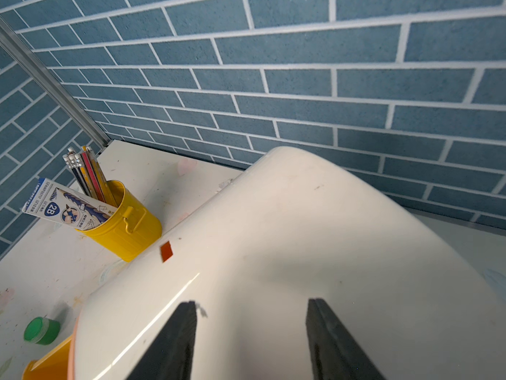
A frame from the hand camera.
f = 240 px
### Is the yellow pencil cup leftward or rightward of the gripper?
Left.

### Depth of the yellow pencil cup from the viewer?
0.401 meters.

